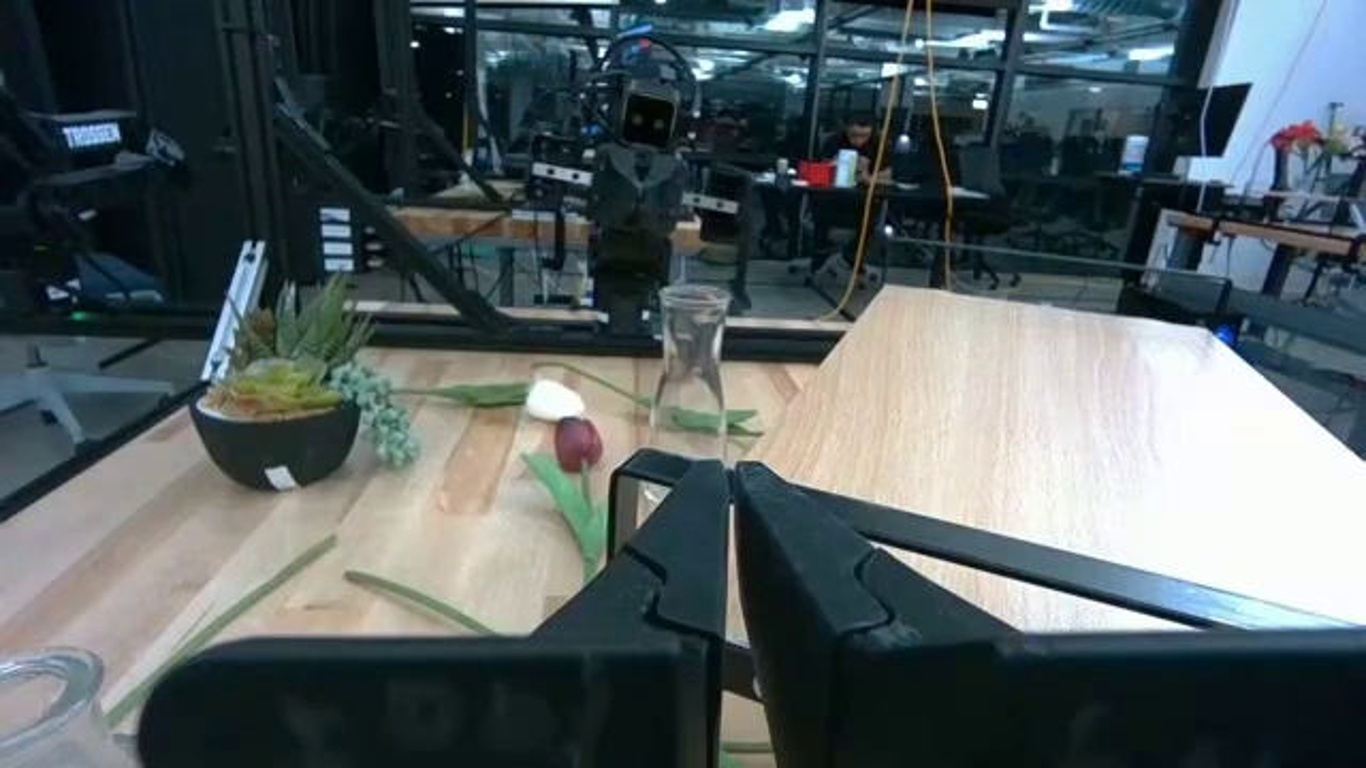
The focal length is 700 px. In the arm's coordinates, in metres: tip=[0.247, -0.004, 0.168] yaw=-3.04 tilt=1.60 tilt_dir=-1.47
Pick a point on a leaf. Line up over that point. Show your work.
Leaf: at (116, 713)
Going straight down, the gripper lands: below the picture
Offset right in the picture ~ -0.242 m
Offset up in the picture ~ 0.131 m
Picture right, in the arm's axes = (cos(yaw), sin(yaw)) = (cos(-3.04), sin(-3.04)) = (-0.995, -0.101)
Picture up, in the arm's axes = (-sin(yaw), cos(yaw)) = (0.101, -0.995)
Move = offset right * picture right + offset up * picture up = -0.242 * (-0.995, -0.101) + 0.131 * (0.101, -0.995) = (0.254, -0.106) m
New position = tip + move = (0.247, -0.004) + (0.254, -0.106) = (0.501, -0.110) m
Distance to move = sqrt(0.254**2 + (-0.106)**2) = 0.275 m
Lined up already (within 0.02 m)? 0.275 >= 0.02, so no
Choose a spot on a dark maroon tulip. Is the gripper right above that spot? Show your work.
Dark maroon tulip: at (577, 434)
Going straight down, the gripper lands: below the picture
Offset right in the picture ~ -0.082 m
Offset up in the picture ~ 0.379 m
Picture right, in the arm's axes = (cos(yaw), sin(yaw)) = (cos(-3.04), sin(-3.04)) = (-0.995, -0.101)
Picture up, in the arm's axes = (-sin(yaw), cos(yaw)) = (0.101, -0.995)
Move = offset right * picture right + offset up * picture up = -0.082 * (-0.995, -0.101) + 0.379 * (0.101, -0.995) = (0.120, -0.369) m
New position = tip + move = (0.247, -0.004) + (0.120, -0.369) = (0.367, -0.373) m
Distance to move = sqrt(0.120**2 + (-0.369)**2) = 0.388 m
Lined up (within 0.02 m)? 0.388 >= 0.02, so no
